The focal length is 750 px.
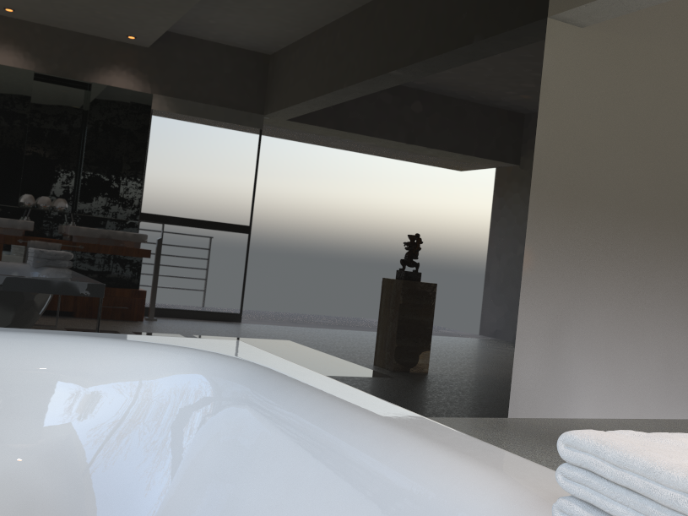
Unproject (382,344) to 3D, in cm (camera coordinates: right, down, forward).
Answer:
(20, 45, 392)

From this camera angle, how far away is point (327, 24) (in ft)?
12.1

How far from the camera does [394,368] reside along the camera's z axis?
396 cm

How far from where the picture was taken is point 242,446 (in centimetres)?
162

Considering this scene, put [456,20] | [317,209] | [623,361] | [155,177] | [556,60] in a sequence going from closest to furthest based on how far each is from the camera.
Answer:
[155,177] < [317,209] < [456,20] < [556,60] < [623,361]

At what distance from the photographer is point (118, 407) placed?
1.88 metres

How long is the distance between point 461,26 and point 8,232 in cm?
254

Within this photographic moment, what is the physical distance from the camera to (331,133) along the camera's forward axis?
12.2ft

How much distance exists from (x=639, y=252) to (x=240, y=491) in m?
3.87

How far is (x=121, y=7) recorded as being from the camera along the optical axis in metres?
3.22

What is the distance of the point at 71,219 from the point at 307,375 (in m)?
1.83

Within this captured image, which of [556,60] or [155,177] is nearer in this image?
[155,177]

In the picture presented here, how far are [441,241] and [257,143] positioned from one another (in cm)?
116

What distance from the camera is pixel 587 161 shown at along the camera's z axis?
14.9ft

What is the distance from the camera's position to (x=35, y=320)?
3.12m

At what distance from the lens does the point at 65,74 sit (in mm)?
3127

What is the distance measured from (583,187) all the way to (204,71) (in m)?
2.39

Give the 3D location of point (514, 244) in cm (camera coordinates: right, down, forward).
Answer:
(97, -8, 430)

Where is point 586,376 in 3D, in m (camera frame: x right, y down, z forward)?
(1.46, 0.71, 4.59)

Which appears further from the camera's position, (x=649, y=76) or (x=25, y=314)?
(x=649, y=76)

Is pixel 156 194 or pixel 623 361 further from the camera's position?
pixel 623 361

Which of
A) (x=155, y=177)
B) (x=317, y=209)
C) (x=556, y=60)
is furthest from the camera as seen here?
(x=556, y=60)

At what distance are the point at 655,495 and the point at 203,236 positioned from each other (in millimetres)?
2958
